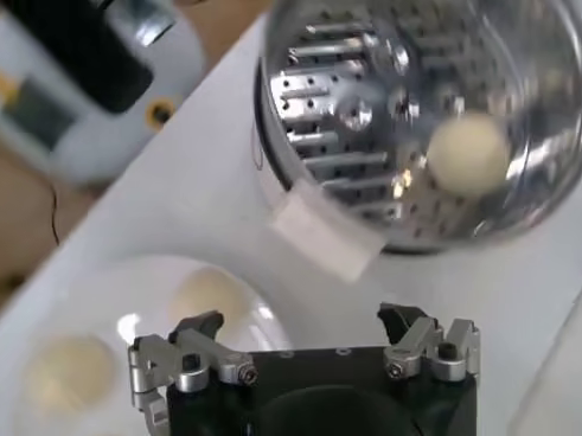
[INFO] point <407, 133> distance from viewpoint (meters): 0.389
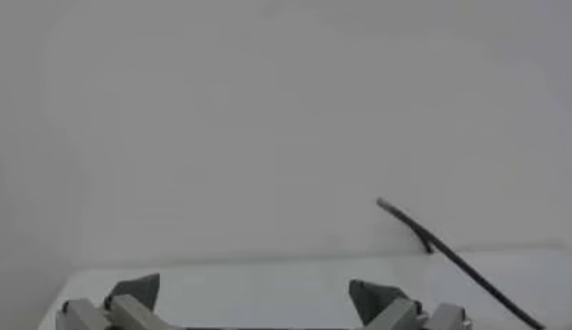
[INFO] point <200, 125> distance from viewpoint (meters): 0.528
